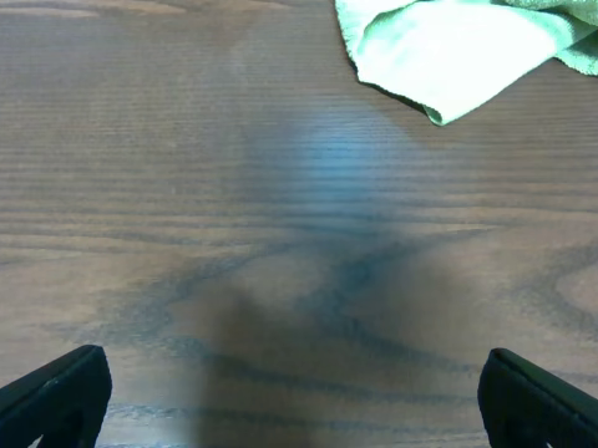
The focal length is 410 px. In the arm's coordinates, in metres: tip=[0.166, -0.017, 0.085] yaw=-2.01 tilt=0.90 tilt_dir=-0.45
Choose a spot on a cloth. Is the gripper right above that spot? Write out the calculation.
Cloth: pixel (444, 50)
Going straight down, the gripper lands at: (284, 390)
Gap right in the image ≈ 0.102 m
Gap up in the image ≈ 0.209 m
Image right, in the arm's axes = (cos(yaw), sin(yaw)) = (cos(-2.01), sin(-2.01)) = (-0.425, -0.905)
Image up, in the arm's axes = (-sin(yaw), cos(yaw)) = (0.905, -0.425)
Move = gap right * image right + gap up * image up = 0.102 * (-0.425, -0.905) + 0.209 * (0.905, -0.425) = (0.146, -0.181) m
Target = tip + move = (0.166, -0.017) + (0.146, -0.181) = (0.312, -0.198) m
Distance to move = sqrt(0.146^2 + (-0.181)^2) = 0.233 m
Lined up (within 0.02 m)? 0.233 >= 0.02, so no
